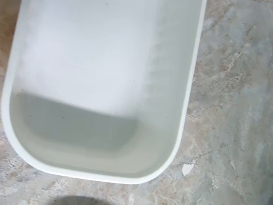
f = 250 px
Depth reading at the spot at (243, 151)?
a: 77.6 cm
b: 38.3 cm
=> b
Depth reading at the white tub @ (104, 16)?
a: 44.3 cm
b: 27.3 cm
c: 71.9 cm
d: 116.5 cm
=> b
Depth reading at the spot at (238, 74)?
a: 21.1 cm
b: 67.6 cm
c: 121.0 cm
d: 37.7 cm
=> d
